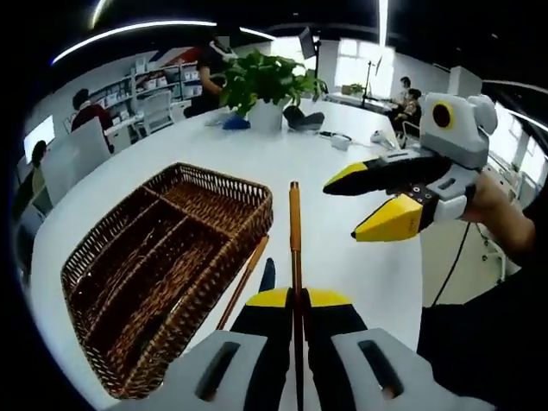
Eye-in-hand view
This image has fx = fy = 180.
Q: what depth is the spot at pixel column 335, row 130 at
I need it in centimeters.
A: That's 66.8 centimeters.
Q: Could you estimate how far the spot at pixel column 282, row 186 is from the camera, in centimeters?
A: It's about 35.6 centimeters away.
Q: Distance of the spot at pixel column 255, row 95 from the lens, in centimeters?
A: The camera is 50.8 centimeters from the spot at pixel column 255, row 95.
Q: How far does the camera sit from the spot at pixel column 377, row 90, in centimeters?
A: The spot at pixel column 377, row 90 sits about 335.9 centimeters away.
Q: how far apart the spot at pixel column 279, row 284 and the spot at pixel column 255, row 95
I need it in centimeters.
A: Approximately 54.5 centimeters.
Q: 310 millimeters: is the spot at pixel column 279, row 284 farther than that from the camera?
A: No.
